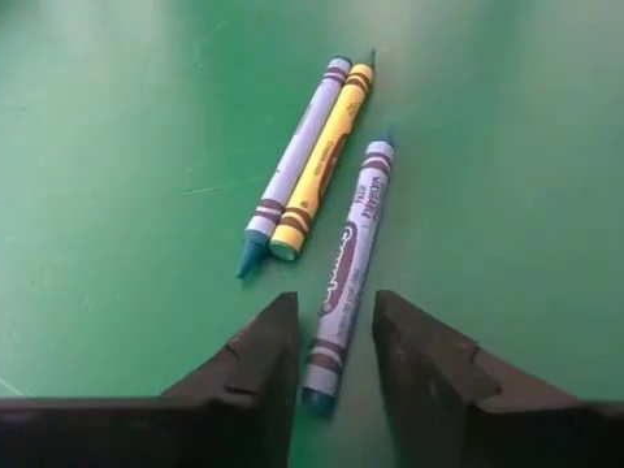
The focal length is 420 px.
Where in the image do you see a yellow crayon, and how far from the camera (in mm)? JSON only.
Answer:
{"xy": [323, 161], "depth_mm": 121}

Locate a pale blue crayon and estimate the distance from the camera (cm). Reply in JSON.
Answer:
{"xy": [297, 161], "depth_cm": 12.2}

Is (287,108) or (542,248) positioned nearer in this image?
(542,248)

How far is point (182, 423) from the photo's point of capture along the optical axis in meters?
0.034

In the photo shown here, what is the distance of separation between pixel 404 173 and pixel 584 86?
0.065 metres

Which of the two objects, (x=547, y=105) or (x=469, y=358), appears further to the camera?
(x=547, y=105)

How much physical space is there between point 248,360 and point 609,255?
9.3 centimetres

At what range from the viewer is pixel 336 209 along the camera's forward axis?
0.392 ft

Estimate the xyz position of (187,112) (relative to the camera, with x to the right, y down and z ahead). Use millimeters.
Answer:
(-43, -42, 144)

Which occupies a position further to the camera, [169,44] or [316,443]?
[169,44]

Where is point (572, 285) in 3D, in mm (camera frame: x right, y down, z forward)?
(63, 12, 102)

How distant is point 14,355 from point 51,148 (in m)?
0.072

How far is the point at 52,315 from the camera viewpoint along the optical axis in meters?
0.111

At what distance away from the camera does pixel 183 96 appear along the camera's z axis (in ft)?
0.487

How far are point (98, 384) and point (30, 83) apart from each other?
0.418 feet

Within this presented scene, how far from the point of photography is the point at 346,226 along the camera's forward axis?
0.371 ft

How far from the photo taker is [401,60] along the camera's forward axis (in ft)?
0.481

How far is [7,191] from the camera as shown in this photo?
0.134 meters

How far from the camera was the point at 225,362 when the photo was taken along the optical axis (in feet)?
0.221
